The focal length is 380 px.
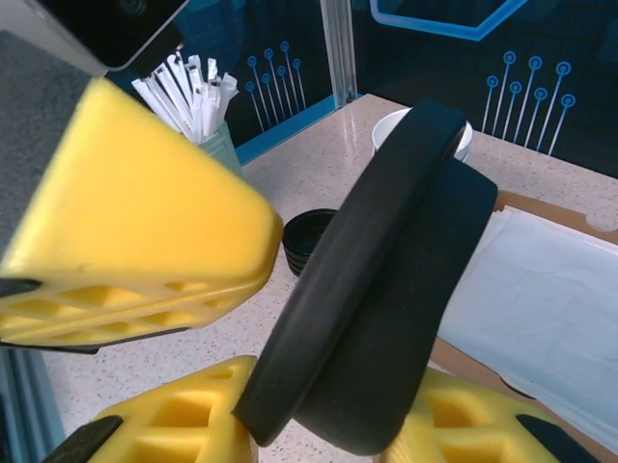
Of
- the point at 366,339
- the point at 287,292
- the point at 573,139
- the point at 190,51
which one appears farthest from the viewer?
the point at 190,51

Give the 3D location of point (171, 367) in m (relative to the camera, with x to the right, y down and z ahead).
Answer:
(-0.154, 0.146, 0.418)

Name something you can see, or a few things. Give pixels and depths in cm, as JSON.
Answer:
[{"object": "black lid", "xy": [386, 280], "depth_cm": 5.9}]

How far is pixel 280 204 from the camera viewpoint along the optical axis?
1.911 ft

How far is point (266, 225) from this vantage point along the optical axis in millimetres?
69

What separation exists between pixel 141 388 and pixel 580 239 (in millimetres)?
499

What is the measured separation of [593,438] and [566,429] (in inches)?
0.93

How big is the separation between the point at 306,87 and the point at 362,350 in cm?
79.0

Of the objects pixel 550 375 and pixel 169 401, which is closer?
pixel 169 401

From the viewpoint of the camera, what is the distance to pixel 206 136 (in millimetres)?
448

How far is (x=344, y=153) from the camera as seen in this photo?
64.7 cm

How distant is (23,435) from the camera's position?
39.0 cm

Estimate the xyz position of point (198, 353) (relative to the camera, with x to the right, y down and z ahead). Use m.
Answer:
(-0.126, 0.133, 0.424)

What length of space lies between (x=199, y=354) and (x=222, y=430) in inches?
15.53

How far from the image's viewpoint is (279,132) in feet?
2.484

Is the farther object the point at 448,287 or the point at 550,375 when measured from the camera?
the point at 550,375

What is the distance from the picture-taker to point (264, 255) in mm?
68

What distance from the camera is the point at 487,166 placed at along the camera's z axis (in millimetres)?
565
